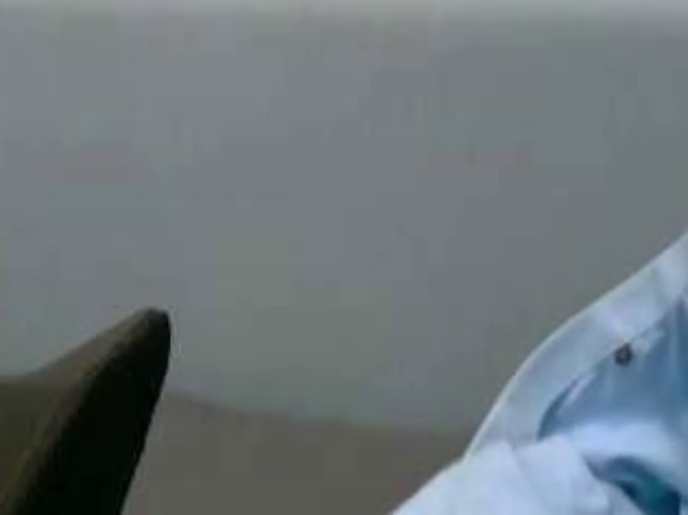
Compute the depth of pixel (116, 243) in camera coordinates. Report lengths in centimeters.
About 81.8 centimeters
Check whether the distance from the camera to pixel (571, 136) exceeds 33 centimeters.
Yes
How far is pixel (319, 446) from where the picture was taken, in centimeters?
About 69.2 centimeters
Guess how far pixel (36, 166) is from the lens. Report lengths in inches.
About 32.4 inches
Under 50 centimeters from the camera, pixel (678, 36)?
No
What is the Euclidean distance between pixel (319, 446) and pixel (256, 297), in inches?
About 6.4 inches
